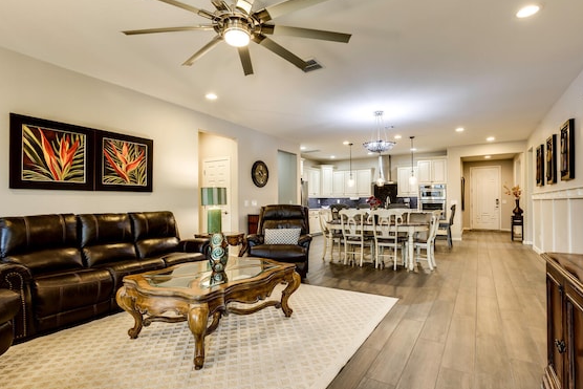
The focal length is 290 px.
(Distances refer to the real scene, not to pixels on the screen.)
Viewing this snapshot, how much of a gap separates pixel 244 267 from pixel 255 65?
222 centimetres

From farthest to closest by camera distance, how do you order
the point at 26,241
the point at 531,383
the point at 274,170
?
the point at 274,170
the point at 26,241
the point at 531,383

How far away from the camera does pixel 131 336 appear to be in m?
2.42

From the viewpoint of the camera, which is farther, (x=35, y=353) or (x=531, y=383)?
(x=35, y=353)

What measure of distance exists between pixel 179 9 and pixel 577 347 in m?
3.21

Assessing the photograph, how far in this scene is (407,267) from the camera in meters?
4.72

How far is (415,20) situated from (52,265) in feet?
13.3

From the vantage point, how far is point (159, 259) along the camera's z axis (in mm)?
3383

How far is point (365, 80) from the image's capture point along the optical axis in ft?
11.9

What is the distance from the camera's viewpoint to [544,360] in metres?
1.96

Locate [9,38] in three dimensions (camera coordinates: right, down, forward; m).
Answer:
(-2.65, -1.47, 2.83)

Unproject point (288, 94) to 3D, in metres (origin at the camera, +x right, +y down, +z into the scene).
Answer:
(-0.03, -1.43, 4.18)

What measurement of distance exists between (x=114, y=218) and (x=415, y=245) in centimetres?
440

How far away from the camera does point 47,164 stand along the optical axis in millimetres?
3260

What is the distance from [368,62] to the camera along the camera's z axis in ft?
10.4

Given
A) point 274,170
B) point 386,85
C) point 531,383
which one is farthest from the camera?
point 274,170

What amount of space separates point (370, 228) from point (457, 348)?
282cm

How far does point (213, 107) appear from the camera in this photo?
4.80m

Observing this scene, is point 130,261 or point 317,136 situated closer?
point 130,261

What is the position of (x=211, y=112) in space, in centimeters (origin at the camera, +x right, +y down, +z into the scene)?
(-139, -142, 509)

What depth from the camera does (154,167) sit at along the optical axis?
4.35 m

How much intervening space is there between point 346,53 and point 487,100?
277 centimetres

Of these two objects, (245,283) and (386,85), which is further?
(386,85)
